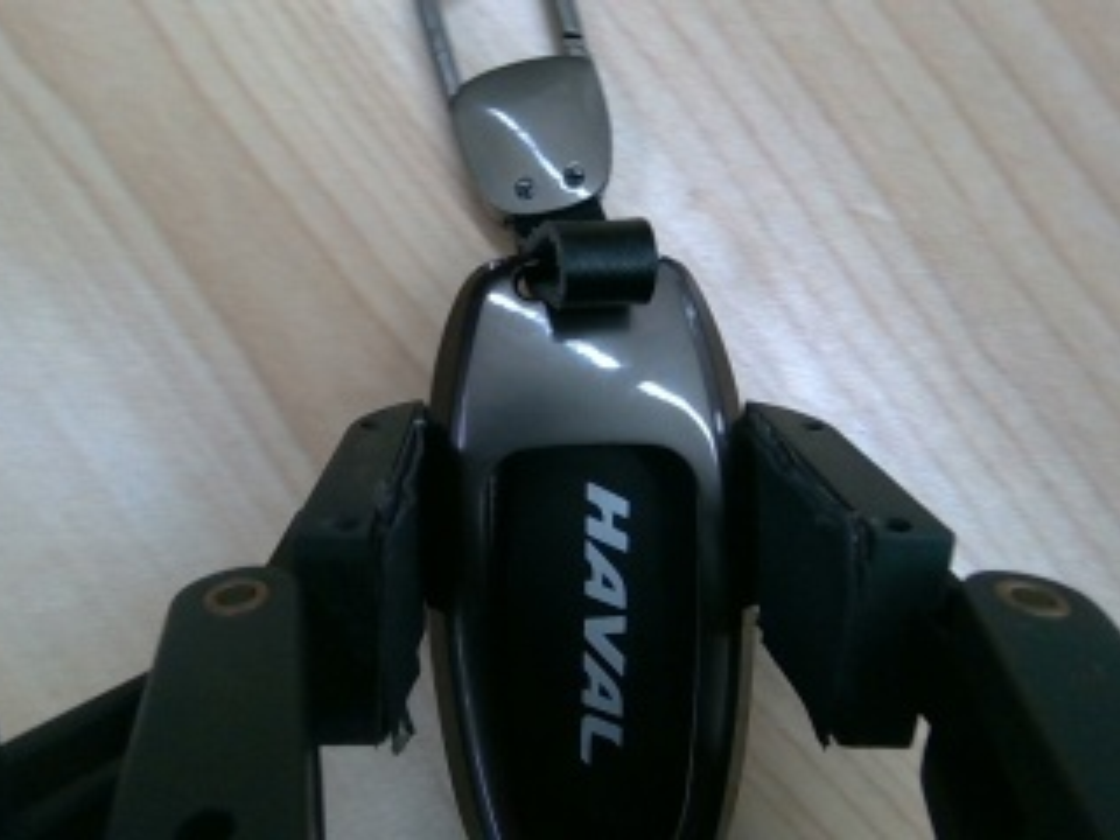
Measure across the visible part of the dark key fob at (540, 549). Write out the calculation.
True size: about 3.1 cm
Edges: (432, 554), (722, 543)
Size in the image = sqrt((722 - 432)^2 + (554 - 543)^2) = 290 px
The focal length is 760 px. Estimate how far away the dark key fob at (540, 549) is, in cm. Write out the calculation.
Distance from the camera = focal length * true size / size in the image = 760 * 3.1 / 290 = 8.1 cm
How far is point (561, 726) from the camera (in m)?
0.085
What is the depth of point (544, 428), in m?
0.078
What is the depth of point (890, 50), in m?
0.109
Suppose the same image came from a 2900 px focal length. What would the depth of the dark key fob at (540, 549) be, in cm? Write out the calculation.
Distance from the camera = focal length * true size / size in the image = 2900 * 3.1 / 290 = 31.0 cm
